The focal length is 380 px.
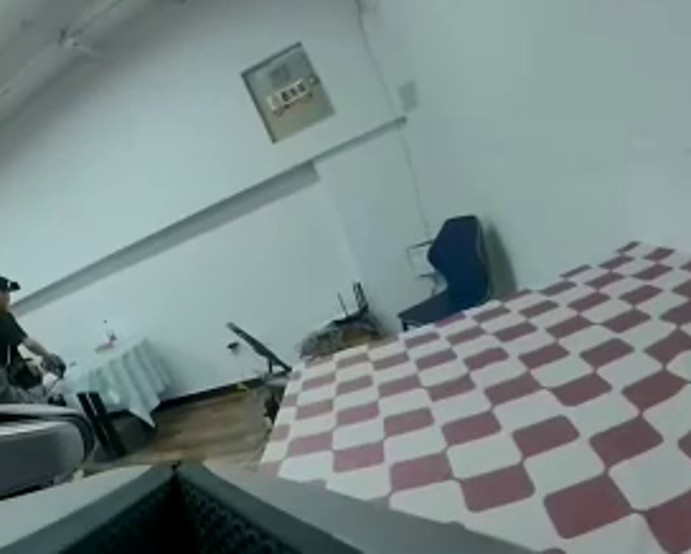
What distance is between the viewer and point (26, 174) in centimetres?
243.7

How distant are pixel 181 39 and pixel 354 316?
231.4cm

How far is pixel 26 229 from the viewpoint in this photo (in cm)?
252.2

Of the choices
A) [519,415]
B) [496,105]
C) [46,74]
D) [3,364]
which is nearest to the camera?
[519,415]

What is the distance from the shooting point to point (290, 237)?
2.703 meters

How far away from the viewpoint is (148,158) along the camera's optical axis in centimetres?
250.2

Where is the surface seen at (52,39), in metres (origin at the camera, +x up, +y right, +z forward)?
(1.810, -1.952, 1.946)

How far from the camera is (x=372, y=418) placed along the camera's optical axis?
71.7cm

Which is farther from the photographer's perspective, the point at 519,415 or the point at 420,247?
the point at 420,247

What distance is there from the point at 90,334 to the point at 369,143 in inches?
106.66

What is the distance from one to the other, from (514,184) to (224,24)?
2.143m

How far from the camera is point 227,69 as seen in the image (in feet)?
7.948

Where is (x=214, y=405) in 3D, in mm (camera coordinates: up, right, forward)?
(-1017, -959, 2798)

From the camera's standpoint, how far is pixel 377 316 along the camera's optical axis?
2.762 meters

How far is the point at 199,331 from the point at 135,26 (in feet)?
8.103

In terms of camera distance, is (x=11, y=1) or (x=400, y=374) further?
(x=11, y=1)

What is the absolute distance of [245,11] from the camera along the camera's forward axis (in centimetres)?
235.3
